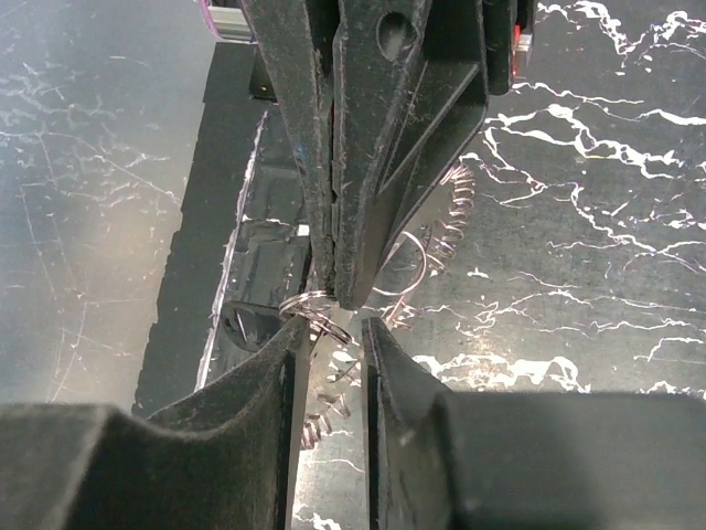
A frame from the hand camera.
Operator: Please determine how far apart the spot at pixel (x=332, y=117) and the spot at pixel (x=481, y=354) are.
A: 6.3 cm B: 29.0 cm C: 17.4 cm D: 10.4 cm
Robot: B
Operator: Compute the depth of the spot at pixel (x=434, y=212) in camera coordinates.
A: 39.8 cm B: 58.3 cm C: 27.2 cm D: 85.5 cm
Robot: A
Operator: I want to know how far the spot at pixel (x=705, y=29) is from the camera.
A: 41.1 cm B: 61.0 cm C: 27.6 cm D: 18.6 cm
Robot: A
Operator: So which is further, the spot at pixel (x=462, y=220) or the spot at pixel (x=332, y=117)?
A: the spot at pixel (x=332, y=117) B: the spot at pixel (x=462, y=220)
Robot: B
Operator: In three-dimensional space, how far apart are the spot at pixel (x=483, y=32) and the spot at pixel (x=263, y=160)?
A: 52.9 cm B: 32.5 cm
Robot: B
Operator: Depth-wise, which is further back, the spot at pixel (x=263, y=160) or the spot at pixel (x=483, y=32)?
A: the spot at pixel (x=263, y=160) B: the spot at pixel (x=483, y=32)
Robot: A
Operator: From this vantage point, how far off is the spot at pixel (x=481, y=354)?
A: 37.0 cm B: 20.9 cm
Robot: A
